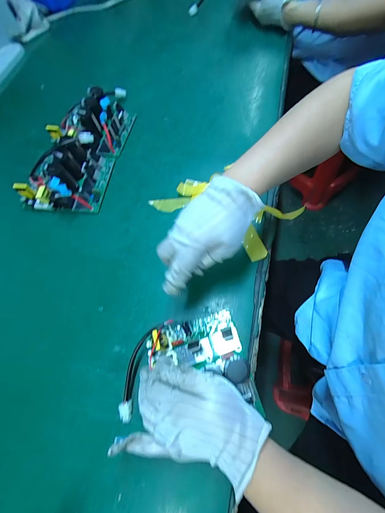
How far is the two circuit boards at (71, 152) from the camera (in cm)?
46.4
